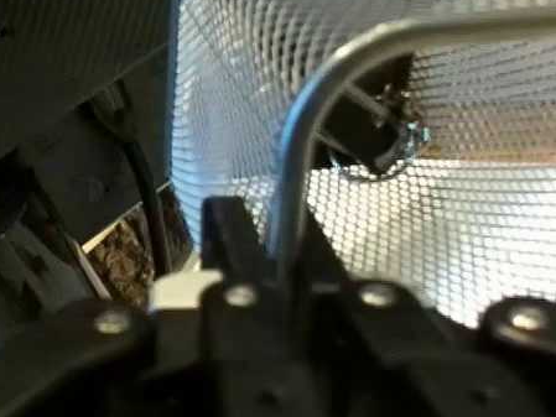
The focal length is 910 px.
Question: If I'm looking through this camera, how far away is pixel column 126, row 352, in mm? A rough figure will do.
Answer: Pixel column 126, row 352 sits about 114 mm away.

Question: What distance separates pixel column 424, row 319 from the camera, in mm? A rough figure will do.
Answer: Its depth is about 129 mm.

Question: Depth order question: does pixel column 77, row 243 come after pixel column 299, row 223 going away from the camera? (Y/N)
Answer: Y.

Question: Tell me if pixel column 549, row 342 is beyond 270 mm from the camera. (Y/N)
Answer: N.

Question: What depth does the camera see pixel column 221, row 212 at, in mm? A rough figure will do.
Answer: About 161 mm.

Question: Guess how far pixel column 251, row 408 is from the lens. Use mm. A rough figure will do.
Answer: Depth: 98 mm.

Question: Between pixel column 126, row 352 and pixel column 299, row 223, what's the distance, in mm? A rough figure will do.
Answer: I'd say 46 mm.

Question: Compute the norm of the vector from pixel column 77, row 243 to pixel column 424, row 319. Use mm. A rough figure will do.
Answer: I'd say 275 mm.

